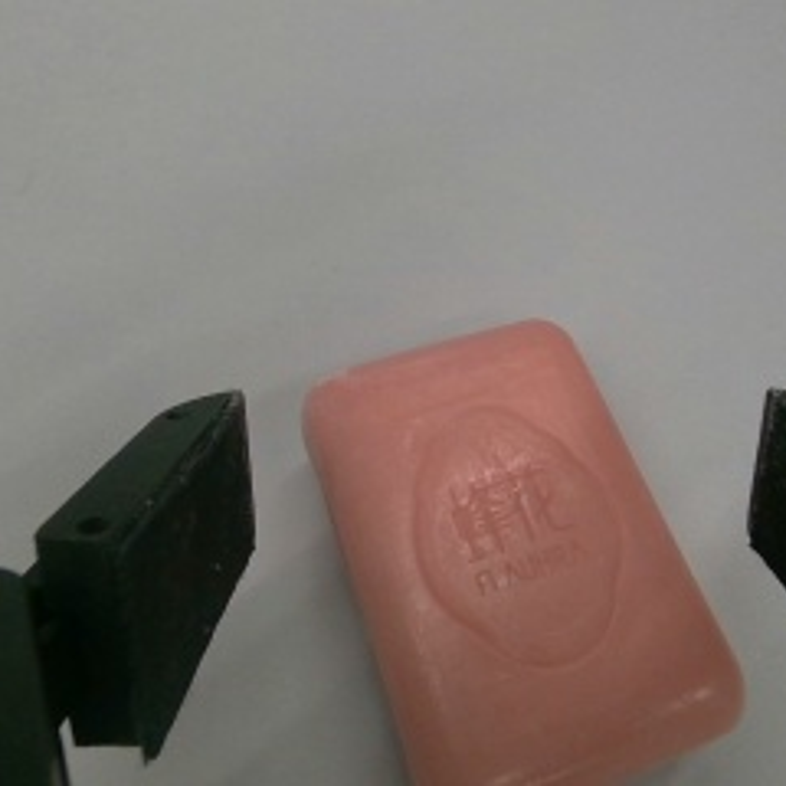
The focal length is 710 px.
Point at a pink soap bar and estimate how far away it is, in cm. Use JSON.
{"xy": [561, 679], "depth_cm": 10.3}
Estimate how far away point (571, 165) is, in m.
0.187
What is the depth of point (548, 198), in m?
0.181
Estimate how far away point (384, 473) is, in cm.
11.6
